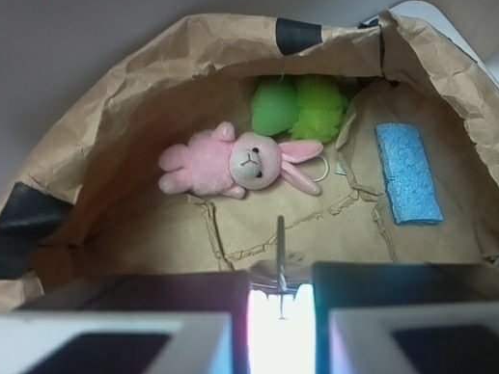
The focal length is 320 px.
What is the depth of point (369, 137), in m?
0.231
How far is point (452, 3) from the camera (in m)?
0.232
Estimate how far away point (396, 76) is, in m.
0.178
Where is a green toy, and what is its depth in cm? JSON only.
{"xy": [305, 107], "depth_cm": 20.7}
